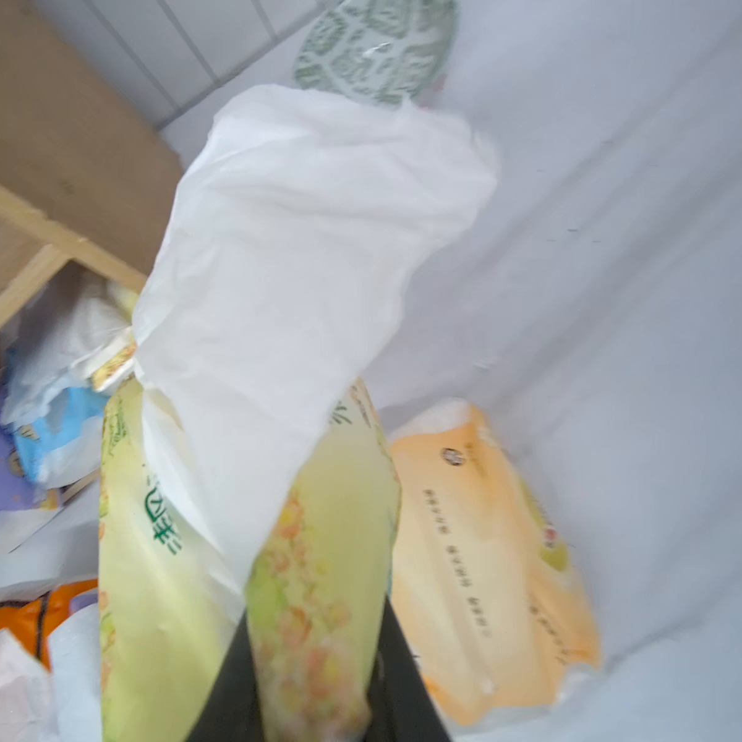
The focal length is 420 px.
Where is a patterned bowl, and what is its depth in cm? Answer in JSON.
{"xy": [373, 55], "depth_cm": 34.5}
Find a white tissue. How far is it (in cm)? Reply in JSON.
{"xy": [328, 189], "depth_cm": 10.2}
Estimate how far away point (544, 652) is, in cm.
20.3
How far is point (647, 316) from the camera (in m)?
0.259
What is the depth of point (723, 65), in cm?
27.6
